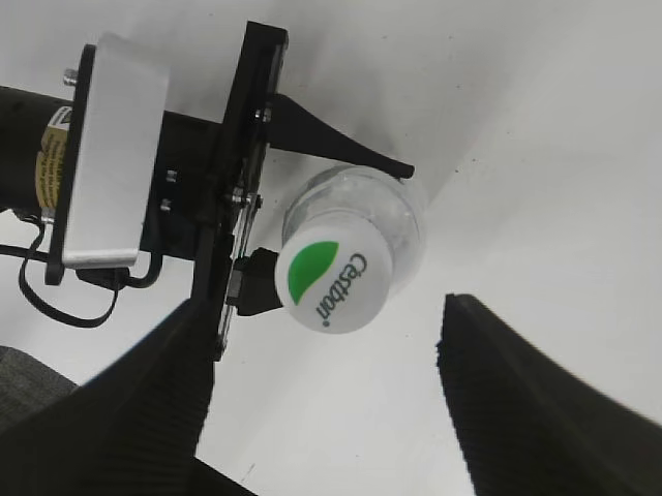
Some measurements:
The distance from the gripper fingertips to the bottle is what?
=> 3.3 centimeters.
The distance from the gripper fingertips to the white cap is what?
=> 2.2 centimeters.
